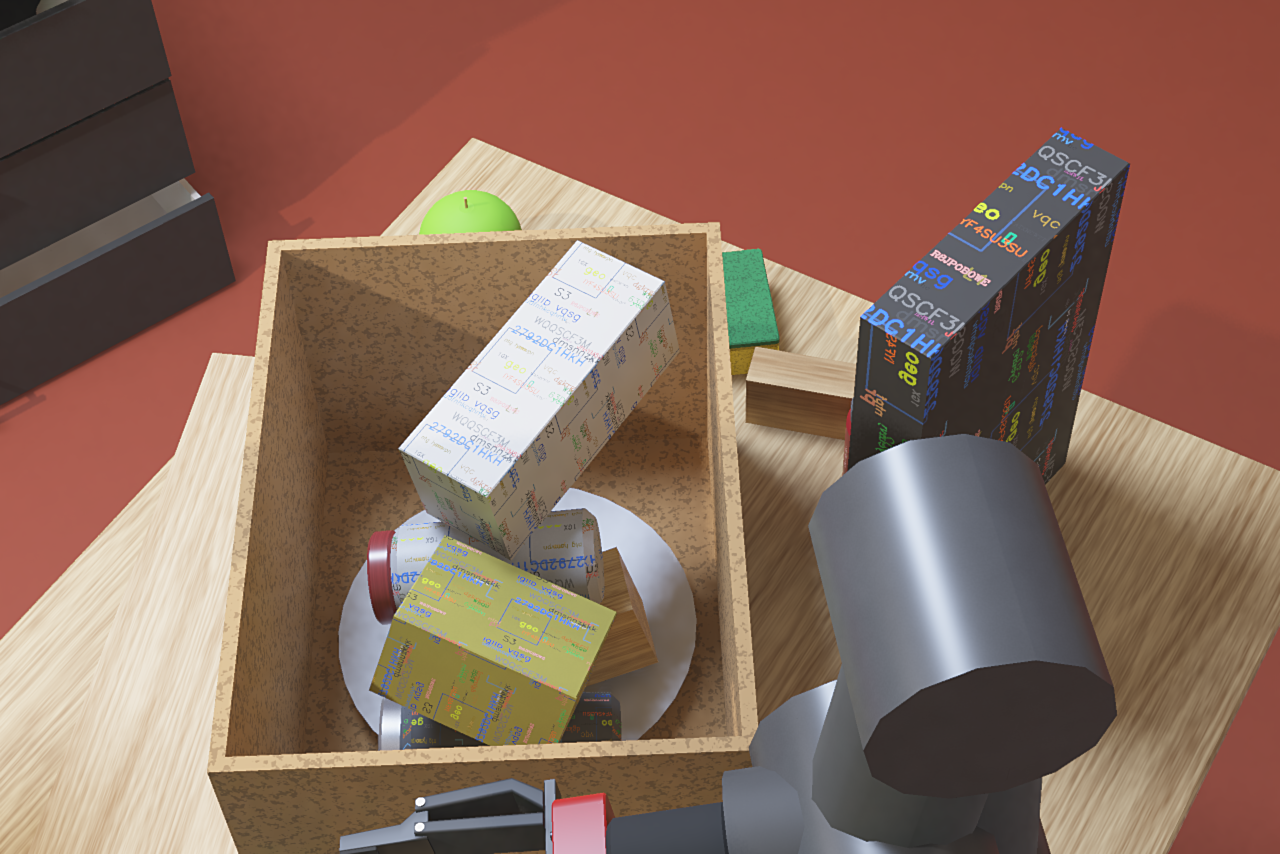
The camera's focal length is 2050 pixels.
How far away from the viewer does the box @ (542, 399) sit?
Maybe 1.2 m.
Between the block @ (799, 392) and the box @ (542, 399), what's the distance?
Somewhere around 0.3 m.
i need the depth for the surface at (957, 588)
Looks like 0.8 m.
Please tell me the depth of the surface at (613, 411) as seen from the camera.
The surface at (613, 411) sits about 1.3 m away.
